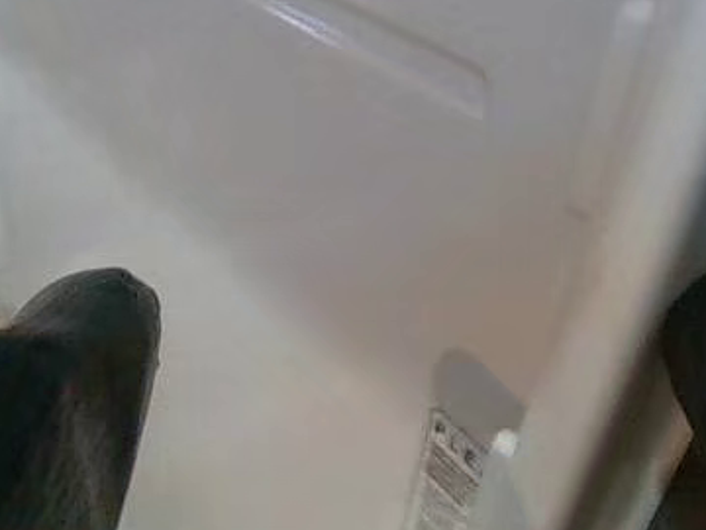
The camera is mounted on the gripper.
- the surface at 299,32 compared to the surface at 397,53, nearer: the surface at 397,53
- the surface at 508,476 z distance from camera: 6.0in
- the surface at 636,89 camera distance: 4.3in
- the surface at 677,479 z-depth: 4.6in
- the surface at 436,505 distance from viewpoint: 7.4in
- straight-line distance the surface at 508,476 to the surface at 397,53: 3.3in
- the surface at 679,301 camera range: 3.7in
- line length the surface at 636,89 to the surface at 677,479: 2.2in
